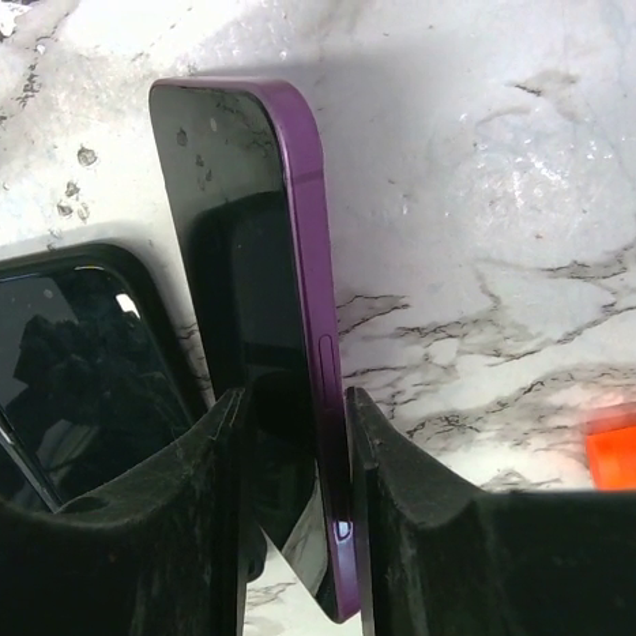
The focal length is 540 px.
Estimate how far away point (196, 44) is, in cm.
13.3
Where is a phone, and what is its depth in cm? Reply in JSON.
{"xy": [240, 153], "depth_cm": 10.8}
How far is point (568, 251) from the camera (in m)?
0.147
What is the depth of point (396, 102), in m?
0.134
